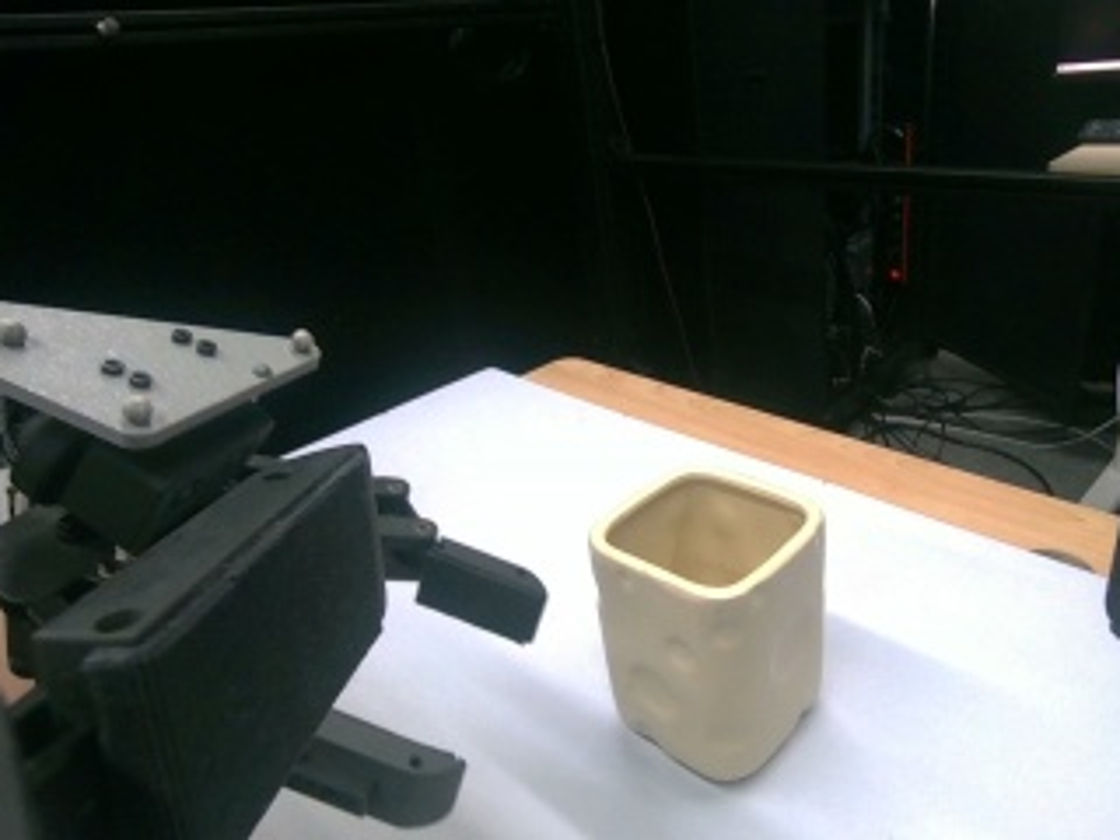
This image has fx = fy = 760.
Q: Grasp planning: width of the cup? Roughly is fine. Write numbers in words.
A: Nine centimetres.
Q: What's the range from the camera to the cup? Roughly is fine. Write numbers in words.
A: Twenty-eight centimetres.
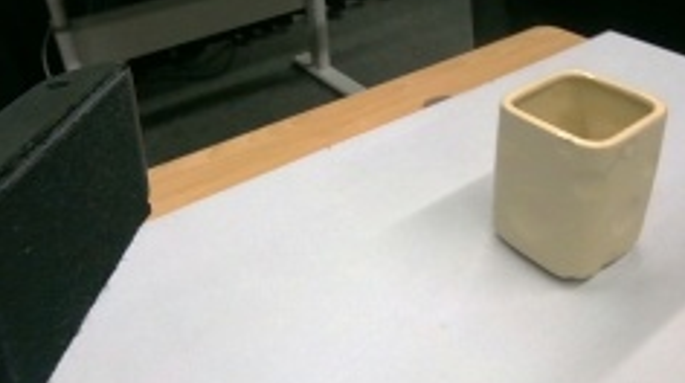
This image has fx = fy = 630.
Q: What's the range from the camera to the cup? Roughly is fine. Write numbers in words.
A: Thirty-six centimetres.
